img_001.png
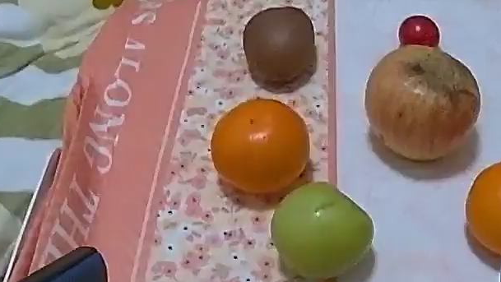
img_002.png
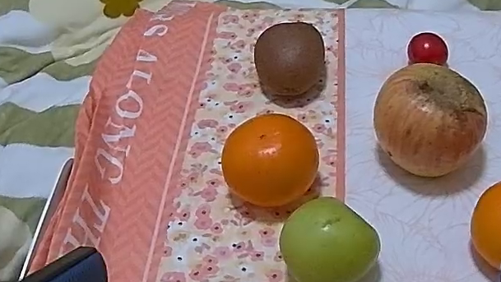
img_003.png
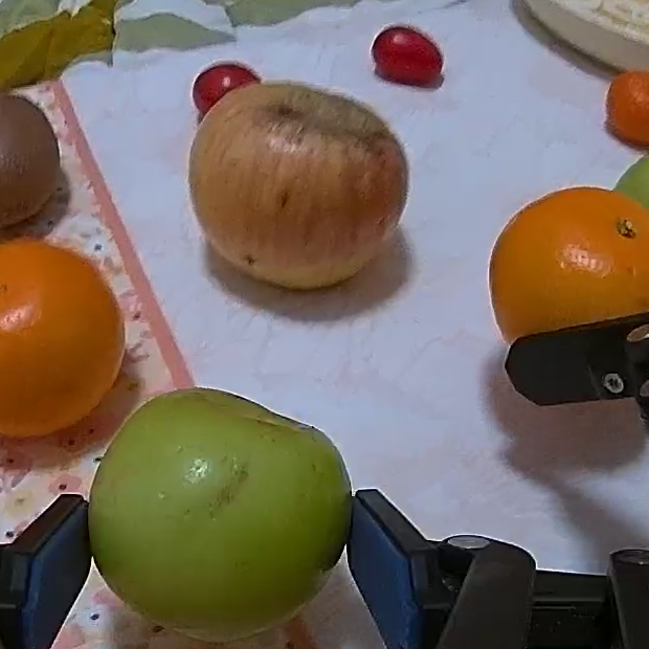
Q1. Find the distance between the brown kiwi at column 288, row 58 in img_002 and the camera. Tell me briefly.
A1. Estimated at 0.442 meters.

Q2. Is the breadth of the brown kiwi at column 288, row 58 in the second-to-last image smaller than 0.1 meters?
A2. Yes.

